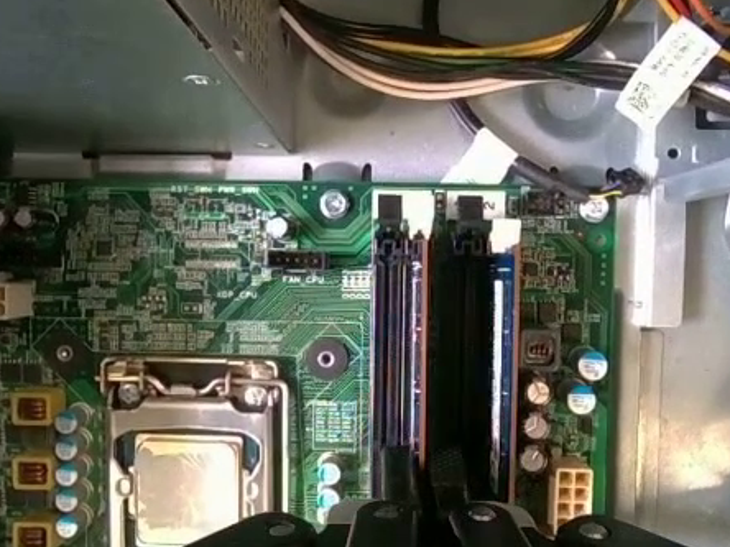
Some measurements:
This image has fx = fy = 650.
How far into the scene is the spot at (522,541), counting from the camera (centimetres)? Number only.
10.7
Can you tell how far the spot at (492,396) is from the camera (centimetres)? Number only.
16.0
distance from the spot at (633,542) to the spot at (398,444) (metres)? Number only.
0.068
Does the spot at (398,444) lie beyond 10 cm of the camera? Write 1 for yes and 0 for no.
1
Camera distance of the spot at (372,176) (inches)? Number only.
7.5
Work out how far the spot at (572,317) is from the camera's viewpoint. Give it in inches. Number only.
7.1
